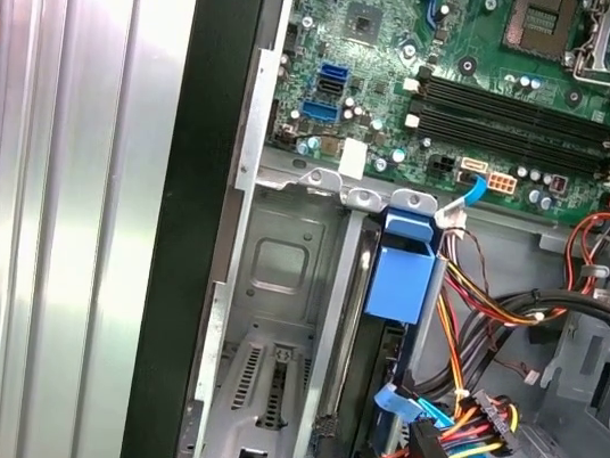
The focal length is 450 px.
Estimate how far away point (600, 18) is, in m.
0.291
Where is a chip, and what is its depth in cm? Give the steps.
Location: (541, 18)
Edge pixels: (511, 12), (571, 30)
Size in the image = sqrt((571 - 511)^2 + (30 - 12)^2) = 63 px
Actual size: about 4.2 cm
Distance = focal length * actual size / size in the image = 450 * 4.2 / 63 = 30.0 cm
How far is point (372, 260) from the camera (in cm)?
17.5
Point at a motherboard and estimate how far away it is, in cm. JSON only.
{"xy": [429, 92], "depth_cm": 29.0}
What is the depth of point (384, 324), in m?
0.180
